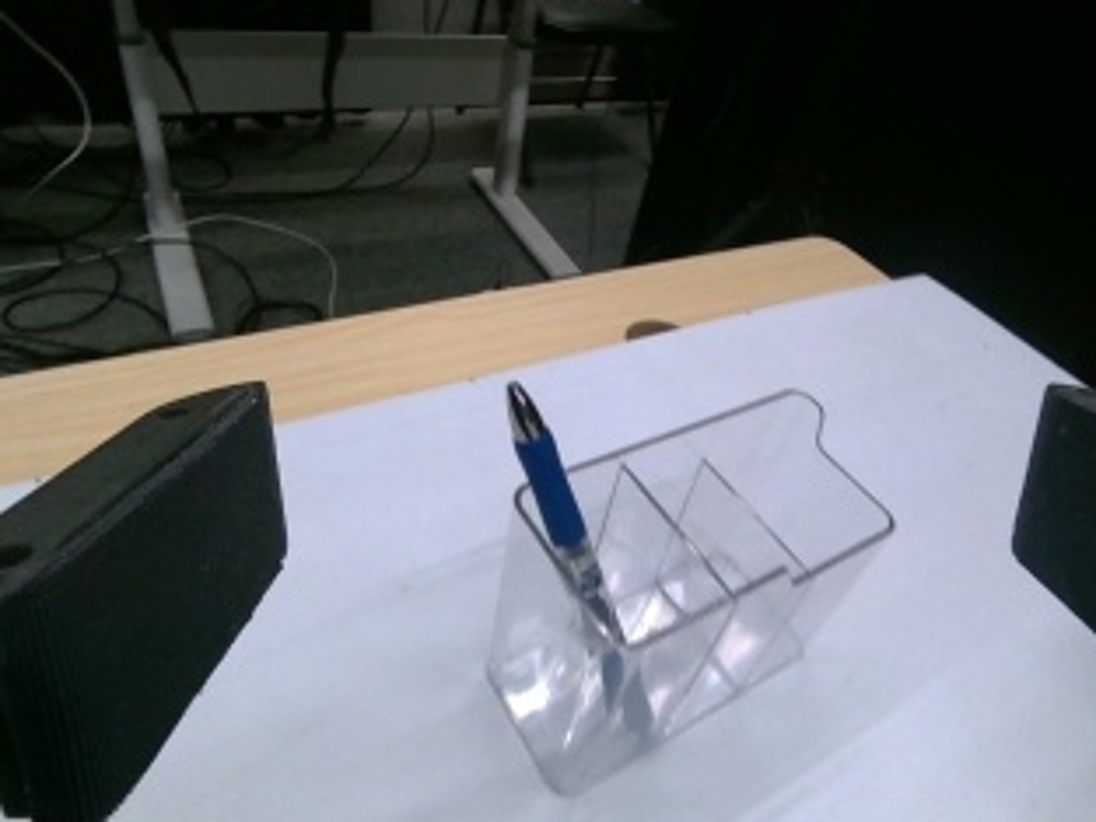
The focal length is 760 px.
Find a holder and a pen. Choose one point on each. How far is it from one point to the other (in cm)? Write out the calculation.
Holder: pixel (737, 522), depth ≈ 27.8 cm
Pen: pixel (533, 442), depth ≈ 21.5 cm
Gap in the image plane ≈ 7.6 cm
Depth gap = 27.8 - 21.5 = 6.3 cm
Straight-line distance = √(gap in the image plane² + depth gap²) = √(7.6² + 6.3²) = 9.9 cm
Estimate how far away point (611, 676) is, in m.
0.206
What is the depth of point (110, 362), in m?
0.400
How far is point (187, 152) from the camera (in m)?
1.750
